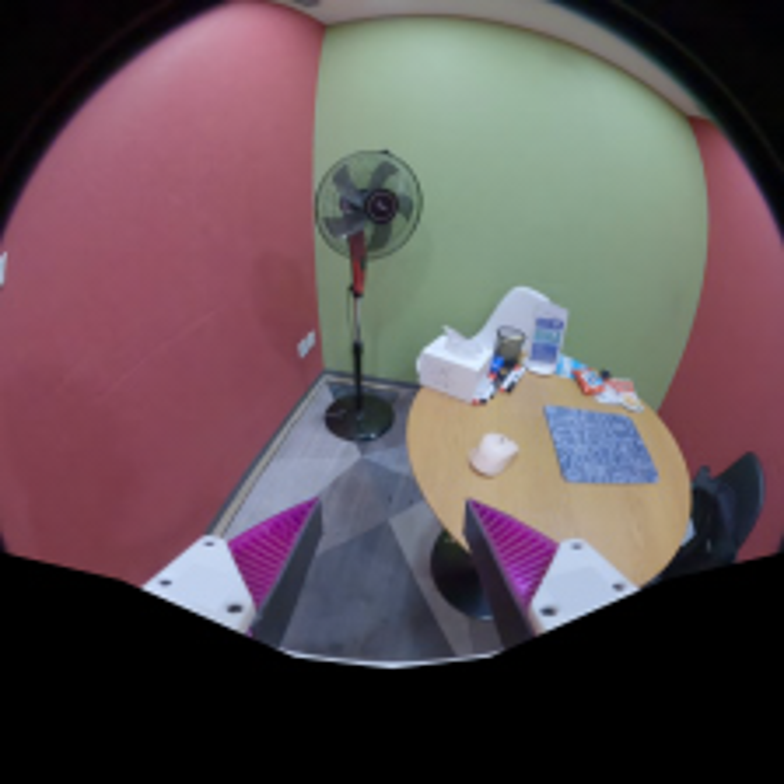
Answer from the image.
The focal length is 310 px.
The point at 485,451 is 0.04 m above the table.
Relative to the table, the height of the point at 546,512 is 0.00 m.
